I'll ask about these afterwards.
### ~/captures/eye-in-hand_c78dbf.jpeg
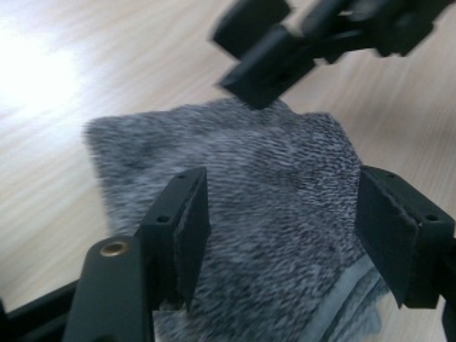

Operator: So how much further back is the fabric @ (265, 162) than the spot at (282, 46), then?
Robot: about 30 mm
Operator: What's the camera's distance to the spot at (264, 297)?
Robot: about 115 mm
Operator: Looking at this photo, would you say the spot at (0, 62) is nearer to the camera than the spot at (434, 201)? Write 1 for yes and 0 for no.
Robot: 0
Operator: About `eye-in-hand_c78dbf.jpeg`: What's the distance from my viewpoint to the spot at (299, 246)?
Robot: about 119 mm
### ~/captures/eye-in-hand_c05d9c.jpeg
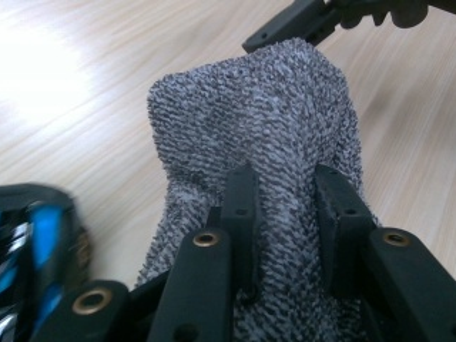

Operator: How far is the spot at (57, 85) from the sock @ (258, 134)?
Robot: about 232 mm
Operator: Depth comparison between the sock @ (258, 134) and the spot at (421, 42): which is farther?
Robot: the spot at (421, 42)
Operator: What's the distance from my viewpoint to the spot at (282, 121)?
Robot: about 87 mm
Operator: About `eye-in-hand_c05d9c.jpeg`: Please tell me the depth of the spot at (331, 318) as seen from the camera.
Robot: about 75 mm
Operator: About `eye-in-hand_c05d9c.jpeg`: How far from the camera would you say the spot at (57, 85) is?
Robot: about 259 mm
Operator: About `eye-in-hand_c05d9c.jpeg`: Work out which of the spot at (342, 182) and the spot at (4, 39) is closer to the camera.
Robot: the spot at (342, 182)
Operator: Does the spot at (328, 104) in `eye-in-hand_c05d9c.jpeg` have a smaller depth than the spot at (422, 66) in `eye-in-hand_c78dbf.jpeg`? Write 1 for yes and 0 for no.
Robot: 1
